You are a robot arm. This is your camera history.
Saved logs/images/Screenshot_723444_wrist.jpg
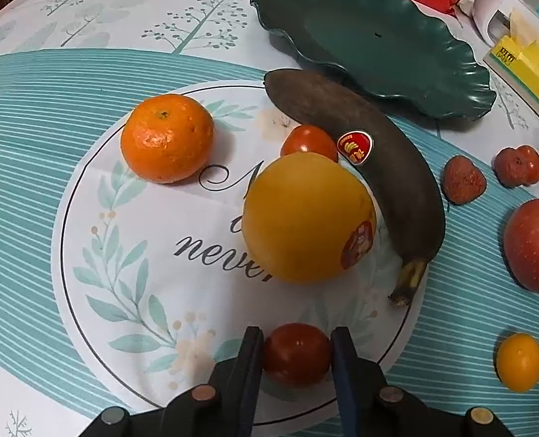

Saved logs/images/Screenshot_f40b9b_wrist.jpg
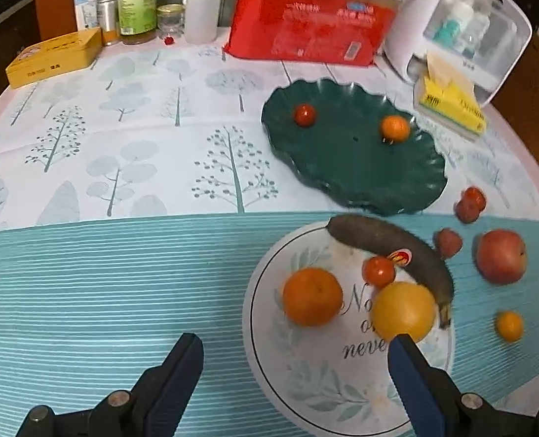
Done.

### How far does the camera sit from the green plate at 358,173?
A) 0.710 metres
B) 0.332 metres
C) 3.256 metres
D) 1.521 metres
B) 0.332 metres

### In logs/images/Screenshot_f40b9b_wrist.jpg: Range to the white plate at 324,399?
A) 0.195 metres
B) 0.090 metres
A) 0.195 metres

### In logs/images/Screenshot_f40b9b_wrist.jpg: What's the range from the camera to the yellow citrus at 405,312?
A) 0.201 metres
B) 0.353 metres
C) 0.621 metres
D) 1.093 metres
A) 0.201 metres

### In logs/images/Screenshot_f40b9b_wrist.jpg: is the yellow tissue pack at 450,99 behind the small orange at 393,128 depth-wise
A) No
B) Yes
B) Yes

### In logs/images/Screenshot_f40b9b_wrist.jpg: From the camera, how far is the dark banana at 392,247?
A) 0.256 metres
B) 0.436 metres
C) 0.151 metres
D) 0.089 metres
A) 0.256 metres

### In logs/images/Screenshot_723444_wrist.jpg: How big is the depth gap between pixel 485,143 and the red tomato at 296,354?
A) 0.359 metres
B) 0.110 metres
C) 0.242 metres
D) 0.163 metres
B) 0.110 metres

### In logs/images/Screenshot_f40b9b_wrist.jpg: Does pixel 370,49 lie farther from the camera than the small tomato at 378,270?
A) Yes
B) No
A) Yes

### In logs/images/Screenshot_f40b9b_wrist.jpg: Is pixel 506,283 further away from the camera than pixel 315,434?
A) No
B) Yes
B) Yes

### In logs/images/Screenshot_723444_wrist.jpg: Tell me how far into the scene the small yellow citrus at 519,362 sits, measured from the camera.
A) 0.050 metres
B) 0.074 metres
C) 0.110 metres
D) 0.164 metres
C) 0.110 metres

